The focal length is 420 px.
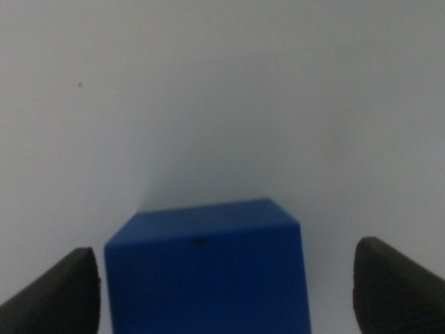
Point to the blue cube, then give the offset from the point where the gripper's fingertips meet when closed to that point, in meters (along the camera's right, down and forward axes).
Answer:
(205, 267), offset (-0.007, -0.002, 0.001)

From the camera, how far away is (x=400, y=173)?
0.578ft

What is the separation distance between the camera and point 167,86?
17.0 centimetres

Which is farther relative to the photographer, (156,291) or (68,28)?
(68,28)

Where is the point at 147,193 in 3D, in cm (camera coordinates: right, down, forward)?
(-3.0, 1.1, 16.9)

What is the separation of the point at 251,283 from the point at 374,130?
9.2 cm

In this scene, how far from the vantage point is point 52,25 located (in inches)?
6.55

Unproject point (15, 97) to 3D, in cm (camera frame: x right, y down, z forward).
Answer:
(-8.2, -2.8, 16.5)

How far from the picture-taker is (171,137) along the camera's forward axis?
0.170m

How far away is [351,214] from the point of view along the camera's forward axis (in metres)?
0.175

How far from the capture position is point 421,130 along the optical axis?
0.177 meters

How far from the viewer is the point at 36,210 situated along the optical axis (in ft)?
0.546

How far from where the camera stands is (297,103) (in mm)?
176

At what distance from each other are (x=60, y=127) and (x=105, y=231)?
0.045 metres

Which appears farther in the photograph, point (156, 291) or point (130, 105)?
point (130, 105)

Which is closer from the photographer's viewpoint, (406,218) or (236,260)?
(236,260)

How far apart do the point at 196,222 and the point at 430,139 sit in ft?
0.351

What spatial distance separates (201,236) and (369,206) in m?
0.087
